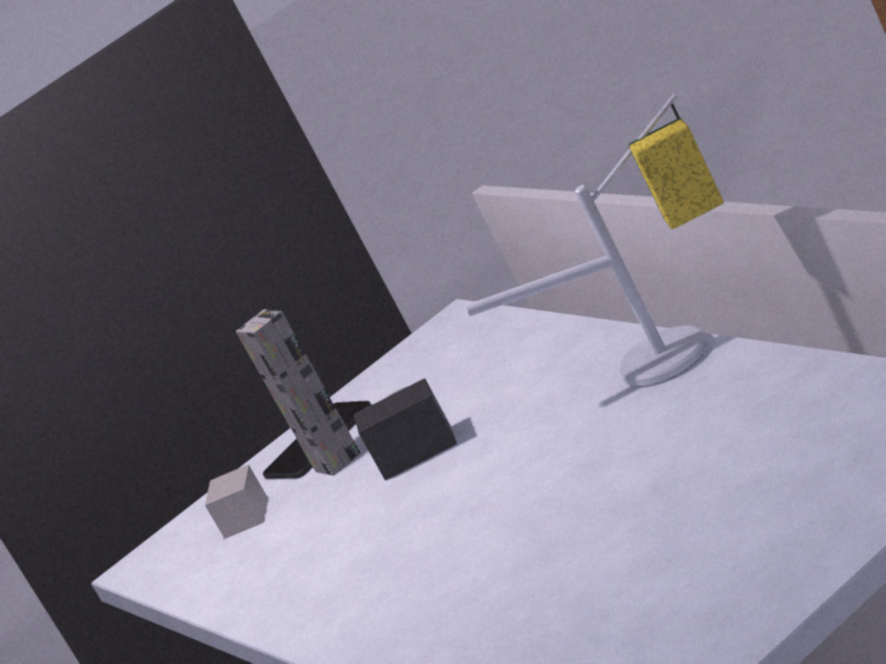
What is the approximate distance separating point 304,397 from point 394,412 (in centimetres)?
13.2

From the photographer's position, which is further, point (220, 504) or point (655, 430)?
point (220, 504)

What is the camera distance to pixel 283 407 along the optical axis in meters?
2.943

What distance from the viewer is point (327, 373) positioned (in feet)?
11.122

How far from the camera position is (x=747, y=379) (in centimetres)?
268.2

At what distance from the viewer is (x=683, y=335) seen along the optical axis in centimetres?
281.6

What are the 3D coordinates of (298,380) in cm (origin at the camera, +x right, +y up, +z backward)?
(-16.8, -5.7, -291.9)

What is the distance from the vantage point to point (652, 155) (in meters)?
2.691

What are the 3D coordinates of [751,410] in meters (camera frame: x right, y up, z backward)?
(0.323, -0.082, -2.617)

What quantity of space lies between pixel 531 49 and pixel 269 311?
3469mm

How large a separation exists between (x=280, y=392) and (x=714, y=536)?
684 mm

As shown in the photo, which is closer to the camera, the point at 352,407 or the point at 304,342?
the point at 352,407

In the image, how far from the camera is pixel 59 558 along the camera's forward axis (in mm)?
3198

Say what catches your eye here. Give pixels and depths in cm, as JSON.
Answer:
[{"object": "block", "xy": [236, 501], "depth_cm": 292.1}, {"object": "box", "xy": [298, 392], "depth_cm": 292.0}]

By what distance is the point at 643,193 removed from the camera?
511.2 centimetres

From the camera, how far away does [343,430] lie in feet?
9.708

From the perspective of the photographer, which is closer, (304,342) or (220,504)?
(220,504)

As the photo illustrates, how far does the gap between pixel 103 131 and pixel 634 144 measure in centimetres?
79.6
